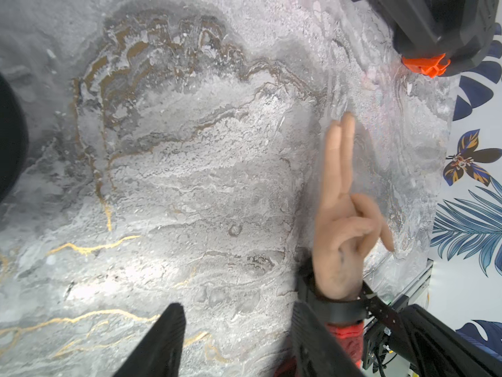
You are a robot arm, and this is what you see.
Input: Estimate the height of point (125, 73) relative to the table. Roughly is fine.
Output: It's 0.00 meters up.
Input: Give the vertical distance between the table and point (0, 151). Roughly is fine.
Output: It's 0.02 meters up.
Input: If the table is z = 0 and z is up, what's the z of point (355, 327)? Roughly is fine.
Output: It's 0.06 meters up.
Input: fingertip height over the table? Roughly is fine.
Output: The tips are 0.08 meters up.
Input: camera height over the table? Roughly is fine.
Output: It's 0.15 meters up.
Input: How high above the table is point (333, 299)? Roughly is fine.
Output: Its height is 0.04 meters.
